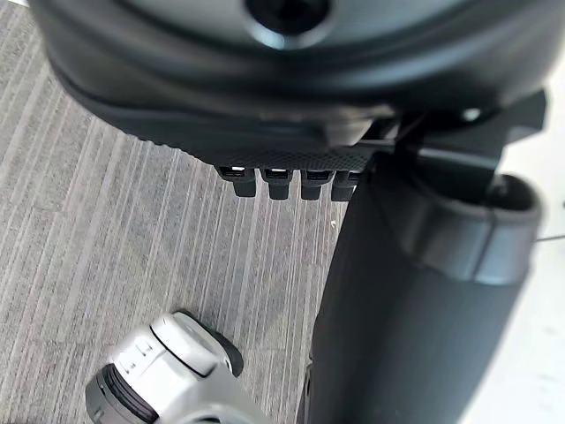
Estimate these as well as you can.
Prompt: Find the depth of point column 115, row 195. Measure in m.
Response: Approximately 0.562 meters.

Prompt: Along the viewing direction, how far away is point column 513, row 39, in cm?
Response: Looks like 3.9 centimeters.

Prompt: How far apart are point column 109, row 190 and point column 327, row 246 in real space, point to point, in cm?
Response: Approximately 54.8 centimeters.

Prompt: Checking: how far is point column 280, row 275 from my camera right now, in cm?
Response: It's about 68.9 centimeters away.

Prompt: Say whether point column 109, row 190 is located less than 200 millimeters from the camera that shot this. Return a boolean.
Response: False

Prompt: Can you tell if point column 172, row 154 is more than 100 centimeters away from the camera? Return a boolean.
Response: False

